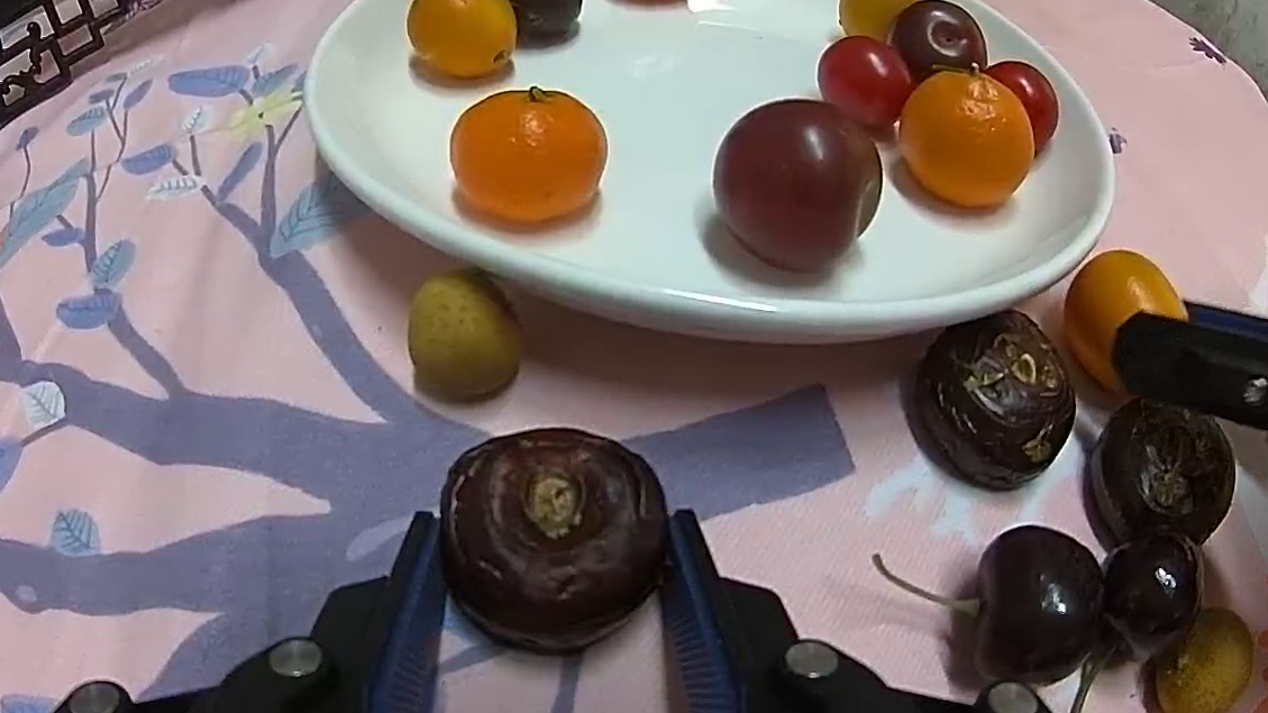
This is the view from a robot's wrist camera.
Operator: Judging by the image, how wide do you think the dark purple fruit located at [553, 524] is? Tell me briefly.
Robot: Around 38mm across.
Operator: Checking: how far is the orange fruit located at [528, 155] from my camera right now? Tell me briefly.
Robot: Its depth is about 156mm.
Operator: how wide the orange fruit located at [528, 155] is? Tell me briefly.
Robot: About 37mm across.
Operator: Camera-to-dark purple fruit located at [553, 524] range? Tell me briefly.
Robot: Close to 111mm.
